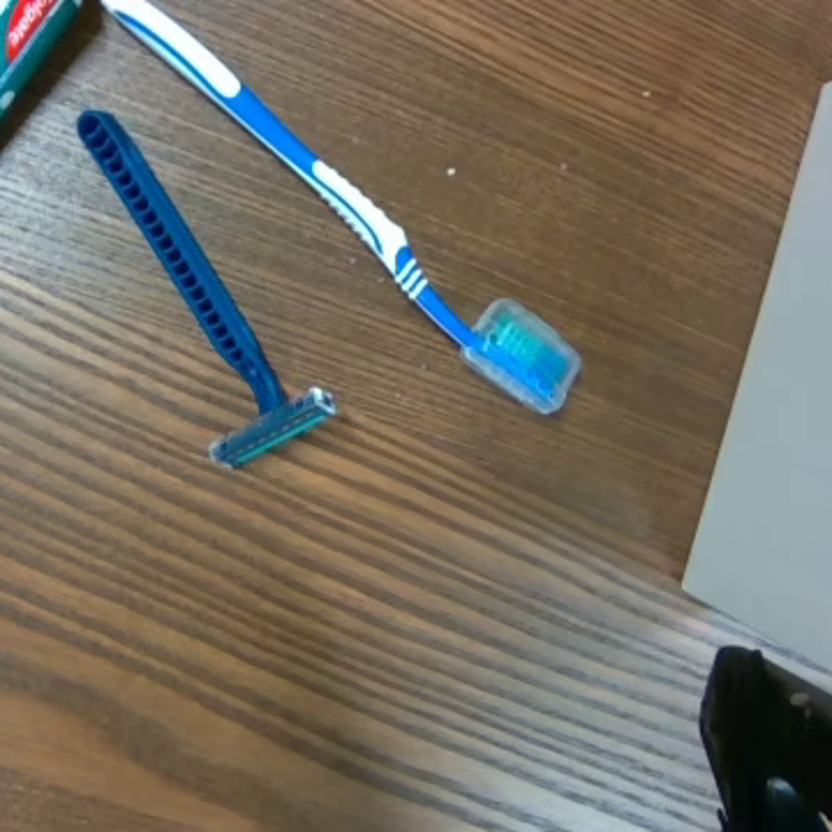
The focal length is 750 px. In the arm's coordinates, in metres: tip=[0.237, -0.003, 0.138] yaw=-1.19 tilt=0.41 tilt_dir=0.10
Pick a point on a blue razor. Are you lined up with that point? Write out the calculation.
Blue razor: at (287, 417)
Spot straight below the gripper: (289, 490)
Offset right in the image ≈ -0.001 m
Offset up in the image ≈ 0.024 m
Image right, in the arm's axes = (cos(yaw), sin(yaw)) = (cos(-1.19), sin(-1.19)) = (0.372, -0.928)
Image up, in the arm's axes = (-sin(yaw), cos(yaw)) = (0.928, 0.372)
Move = offset right * image right + offset up * image up = -0.001 * (0.372, -0.928) + 0.024 * (0.928, 0.372) = (0.022, 0.010) m
New position = tip + move = (0.237, -0.003) + (0.022, 0.010) = (0.259, 0.007) m
Distance to move = sqrt(0.022^2 + 0.010^2) = 0.024 m
Lined up (within 0.02 m)? 0.024 >= 0.02, so no
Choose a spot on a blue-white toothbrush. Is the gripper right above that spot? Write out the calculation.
Blue-white toothbrush: at (514, 347)
Spot straight below the gripper: (289, 490)
Offset right in the image ≈ 0.071 m
Offset up in the image ≈ 0.047 m
Image right, in the arm's axes = (cos(yaw), sin(yaw)) = (cos(-1.19), sin(-1.19)) = (0.372, -0.928)
Image up, in the arm's axes = (-sin(yaw), cos(yaw)) = (0.928, 0.372)
Move = offset right * image right + offset up * image up = 0.071 * (0.372, -0.928) + 0.047 * (0.928, 0.372) = (0.070, -0.048) m
New position = tip + move = (0.237, -0.003) + (0.070, -0.048) = (0.307, -0.051) m
Distance to move = sqrt(0.070^2 + (-0.048)^2) = 0.085 m
Lined up (within 0.02 m)? 0.085 >= 0.02, so no
